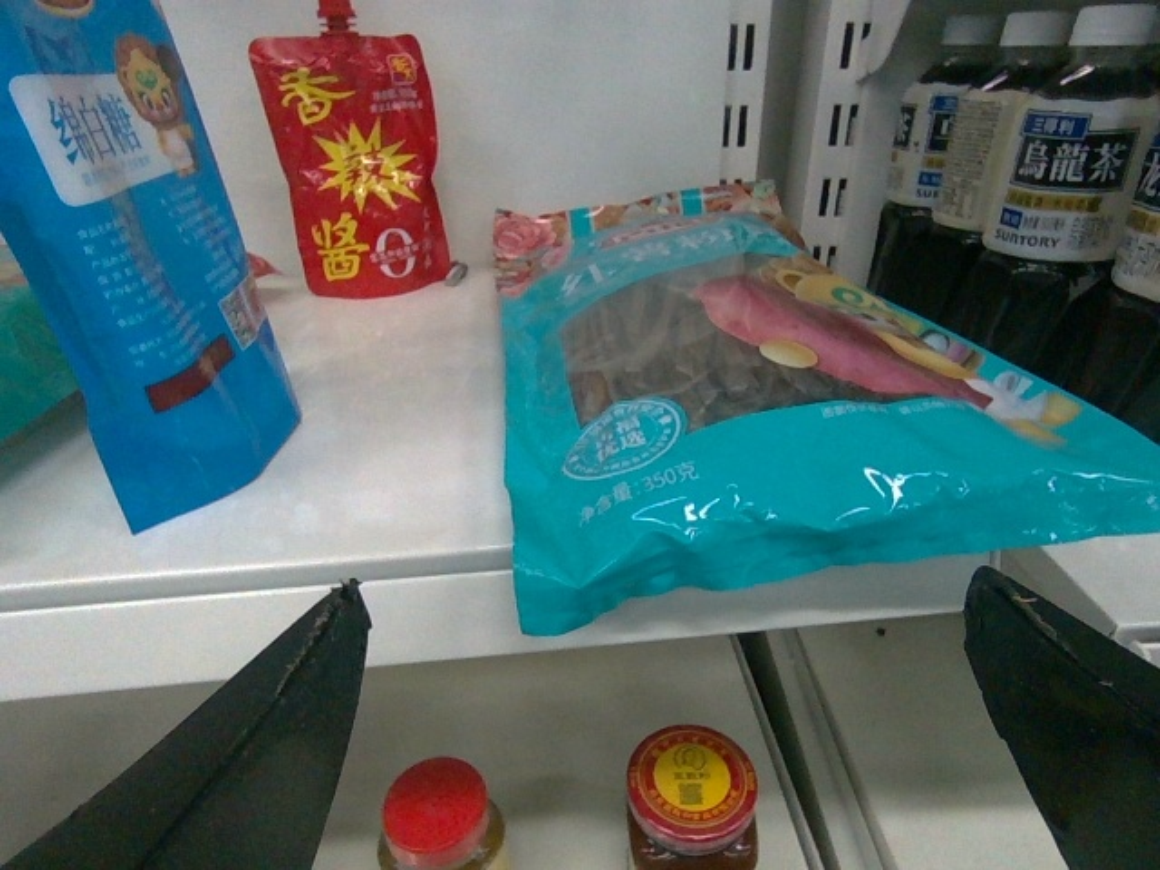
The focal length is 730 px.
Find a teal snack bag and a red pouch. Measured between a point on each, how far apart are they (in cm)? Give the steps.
Teal snack bag: at (778, 408), depth ≈ 23.5 cm
Red pouch: at (352, 162), depth ≈ 43.7 cm
Difference in the image plane ≈ 26.1 cm
Depth difference = 43.7 - 23.5 = 20.2 cm
Straight-line distance = √(difference in the image plane² + depth difference²) = √(26.1² + 20.2²) = 33.0 cm
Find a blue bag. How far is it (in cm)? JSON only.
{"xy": [136, 256], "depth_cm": 22.4}
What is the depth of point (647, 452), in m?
0.232
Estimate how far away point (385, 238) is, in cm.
45.8
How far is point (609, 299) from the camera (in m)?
0.354
